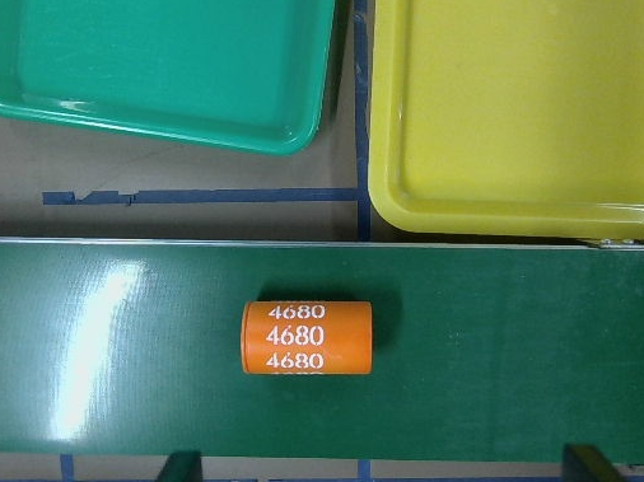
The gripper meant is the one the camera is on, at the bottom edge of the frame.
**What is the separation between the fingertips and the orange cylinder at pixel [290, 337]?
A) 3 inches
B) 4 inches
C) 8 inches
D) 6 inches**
C

